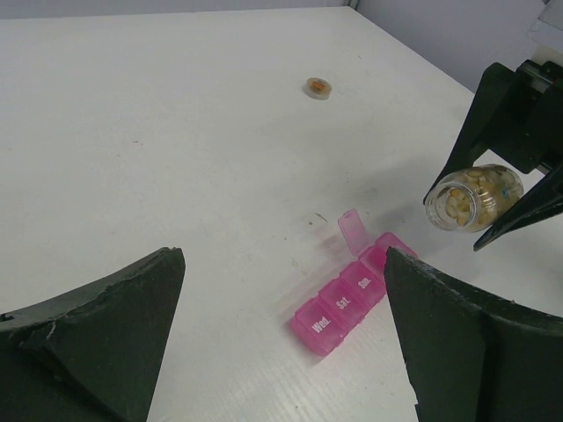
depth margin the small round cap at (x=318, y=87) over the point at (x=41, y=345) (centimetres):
44.2
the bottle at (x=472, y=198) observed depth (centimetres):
25.3
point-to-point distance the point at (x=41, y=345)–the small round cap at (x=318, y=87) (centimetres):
49.9
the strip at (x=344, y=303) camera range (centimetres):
28.0
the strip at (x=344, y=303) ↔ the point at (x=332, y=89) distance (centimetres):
37.4
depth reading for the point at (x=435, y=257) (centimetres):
36.5
